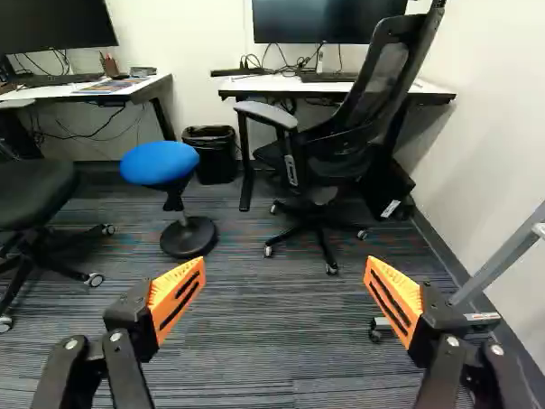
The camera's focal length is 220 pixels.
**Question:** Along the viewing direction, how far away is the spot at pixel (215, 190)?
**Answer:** 176 cm

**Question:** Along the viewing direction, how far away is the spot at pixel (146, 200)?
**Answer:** 167 cm

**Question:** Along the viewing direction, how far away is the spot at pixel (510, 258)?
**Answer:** 56 cm

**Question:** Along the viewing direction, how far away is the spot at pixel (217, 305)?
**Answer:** 101 cm

